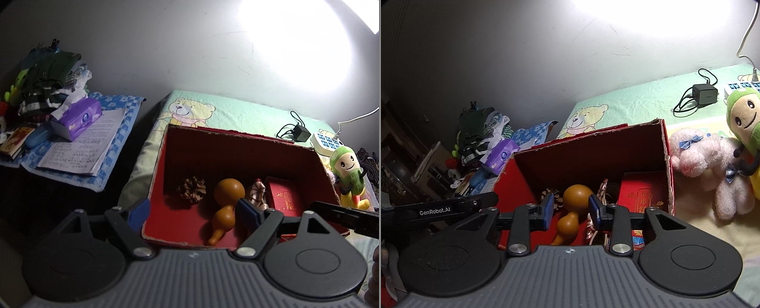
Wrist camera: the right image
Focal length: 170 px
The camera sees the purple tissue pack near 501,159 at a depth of 0.66m.
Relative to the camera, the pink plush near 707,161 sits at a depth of 0.18m.
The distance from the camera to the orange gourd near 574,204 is 0.29m.
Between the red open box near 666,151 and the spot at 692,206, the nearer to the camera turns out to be the red open box near 666,151.
